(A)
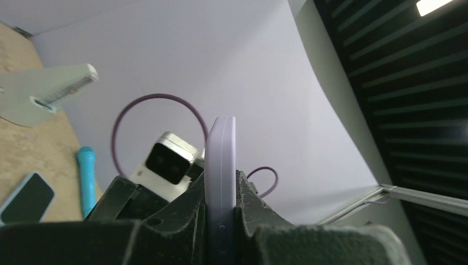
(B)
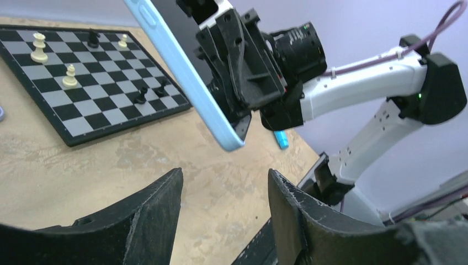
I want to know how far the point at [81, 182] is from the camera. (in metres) 0.38 metres
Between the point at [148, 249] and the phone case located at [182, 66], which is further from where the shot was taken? The phone case located at [182, 66]
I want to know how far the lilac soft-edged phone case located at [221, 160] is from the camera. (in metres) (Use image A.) 0.09 metres
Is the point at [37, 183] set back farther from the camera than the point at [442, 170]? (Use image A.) Nope
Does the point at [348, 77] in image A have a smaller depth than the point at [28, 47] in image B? Nope
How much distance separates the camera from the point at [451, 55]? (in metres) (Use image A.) 1.59 metres
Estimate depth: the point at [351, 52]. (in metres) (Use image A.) 2.29 metres
